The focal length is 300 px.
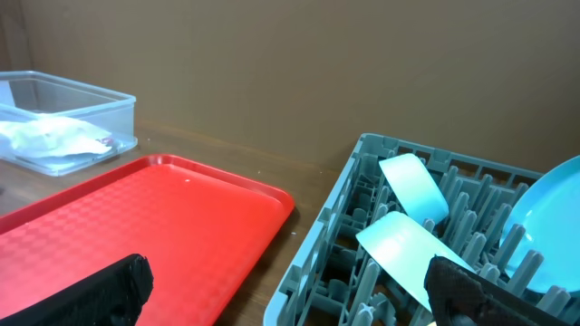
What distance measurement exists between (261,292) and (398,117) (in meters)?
0.406

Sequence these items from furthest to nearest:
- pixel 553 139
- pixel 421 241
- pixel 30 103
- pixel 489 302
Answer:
pixel 30 103, pixel 553 139, pixel 421 241, pixel 489 302

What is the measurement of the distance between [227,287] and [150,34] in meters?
0.610

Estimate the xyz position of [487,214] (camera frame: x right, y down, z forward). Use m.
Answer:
(0.327, 0.085, 0.477)

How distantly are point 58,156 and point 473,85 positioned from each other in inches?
28.50

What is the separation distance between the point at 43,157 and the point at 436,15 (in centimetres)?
70.1

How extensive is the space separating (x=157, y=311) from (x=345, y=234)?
25.9cm

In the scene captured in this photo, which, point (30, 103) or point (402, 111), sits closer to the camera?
point (402, 111)

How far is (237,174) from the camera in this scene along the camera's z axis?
56.4cm

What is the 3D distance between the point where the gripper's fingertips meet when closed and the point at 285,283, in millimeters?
131

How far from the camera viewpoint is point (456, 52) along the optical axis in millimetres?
489

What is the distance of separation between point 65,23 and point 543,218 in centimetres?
106.1

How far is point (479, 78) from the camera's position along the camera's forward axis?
1.614 ft

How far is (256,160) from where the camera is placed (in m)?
0.632

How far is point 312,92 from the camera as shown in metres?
0.596

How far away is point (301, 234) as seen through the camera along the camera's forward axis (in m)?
0.422

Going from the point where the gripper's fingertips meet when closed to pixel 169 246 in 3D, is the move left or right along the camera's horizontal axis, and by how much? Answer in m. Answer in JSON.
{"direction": "left", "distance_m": 0.146}

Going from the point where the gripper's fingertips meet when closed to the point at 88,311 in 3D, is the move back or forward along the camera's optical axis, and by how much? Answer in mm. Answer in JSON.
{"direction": "back", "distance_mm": 28}

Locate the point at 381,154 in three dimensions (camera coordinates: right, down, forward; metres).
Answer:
(0.187, -0.015, 0.580)

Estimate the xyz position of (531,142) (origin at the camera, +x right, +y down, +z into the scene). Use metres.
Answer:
(0.421, -0.034, 0.501)

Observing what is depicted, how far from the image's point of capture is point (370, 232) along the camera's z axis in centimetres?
28.3

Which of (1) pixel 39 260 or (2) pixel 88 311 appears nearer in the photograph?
(2) pixel 88 311

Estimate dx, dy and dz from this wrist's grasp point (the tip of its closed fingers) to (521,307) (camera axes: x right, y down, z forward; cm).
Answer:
(5.0, -0.4, -3.3)

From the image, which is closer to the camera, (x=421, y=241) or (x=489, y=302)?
(x=489, y=302)

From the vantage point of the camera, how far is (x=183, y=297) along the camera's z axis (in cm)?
29.8

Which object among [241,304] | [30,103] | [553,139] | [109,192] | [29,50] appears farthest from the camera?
[29,50]

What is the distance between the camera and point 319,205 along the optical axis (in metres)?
0.504
